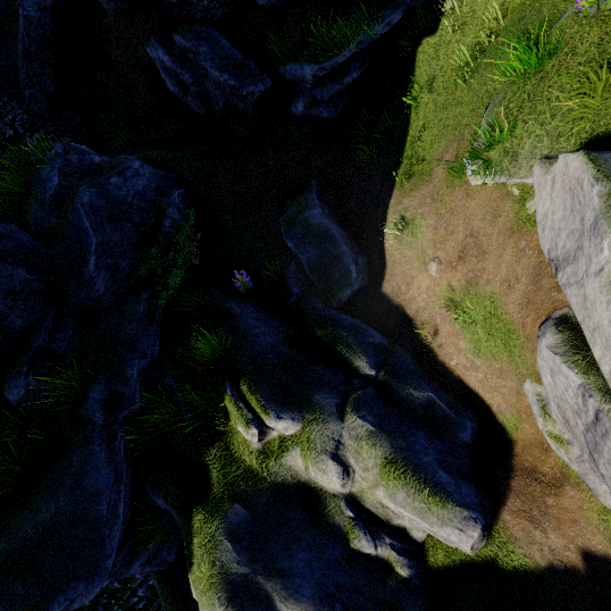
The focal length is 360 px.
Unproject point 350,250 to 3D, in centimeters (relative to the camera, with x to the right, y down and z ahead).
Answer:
(97, -125, 811)

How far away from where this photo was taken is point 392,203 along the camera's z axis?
25.9 feet

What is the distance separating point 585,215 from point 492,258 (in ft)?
6.73

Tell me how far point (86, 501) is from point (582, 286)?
288 inches

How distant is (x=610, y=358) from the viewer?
11.3 feet

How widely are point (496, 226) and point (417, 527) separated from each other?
474 centimetres

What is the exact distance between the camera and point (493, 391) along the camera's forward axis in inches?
250

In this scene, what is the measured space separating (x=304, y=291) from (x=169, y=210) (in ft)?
13.0

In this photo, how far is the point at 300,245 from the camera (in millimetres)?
8257

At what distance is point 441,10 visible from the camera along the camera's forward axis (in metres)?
7.18

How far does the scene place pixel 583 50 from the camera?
15.8ft

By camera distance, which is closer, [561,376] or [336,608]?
[561,376]

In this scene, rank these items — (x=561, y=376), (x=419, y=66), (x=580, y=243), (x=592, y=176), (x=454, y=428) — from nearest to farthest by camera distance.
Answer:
(x=592, y=176), (x=580, y=243), (x=561, y=376), (x=454, y=428), (x=419, y=66)

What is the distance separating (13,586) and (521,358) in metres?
8.24

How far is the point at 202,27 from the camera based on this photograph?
1003cm

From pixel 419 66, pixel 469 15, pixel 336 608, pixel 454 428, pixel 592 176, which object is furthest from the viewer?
pixel 419 66

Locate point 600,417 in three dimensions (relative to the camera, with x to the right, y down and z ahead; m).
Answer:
(2.71, 1.02, 3.58)

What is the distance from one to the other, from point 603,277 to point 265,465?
5.00 metres

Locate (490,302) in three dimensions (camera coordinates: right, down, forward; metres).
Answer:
(2.87, -0.07, 5.88)

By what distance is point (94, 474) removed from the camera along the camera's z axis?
19.3 ft

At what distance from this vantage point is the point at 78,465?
592 centimetres

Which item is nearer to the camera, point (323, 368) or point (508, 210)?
point (508, 210)
